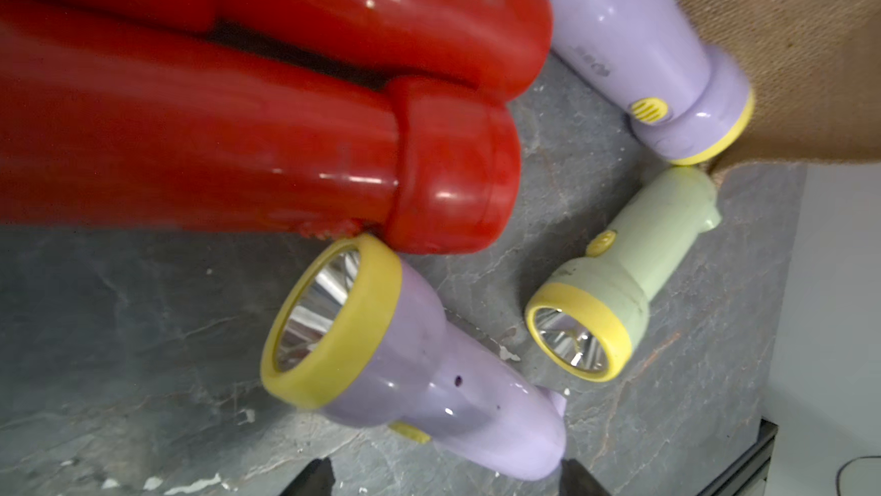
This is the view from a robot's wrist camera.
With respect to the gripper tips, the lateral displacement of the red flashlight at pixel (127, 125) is 55 mm to the left.
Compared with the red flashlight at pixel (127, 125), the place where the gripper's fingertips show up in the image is lower.
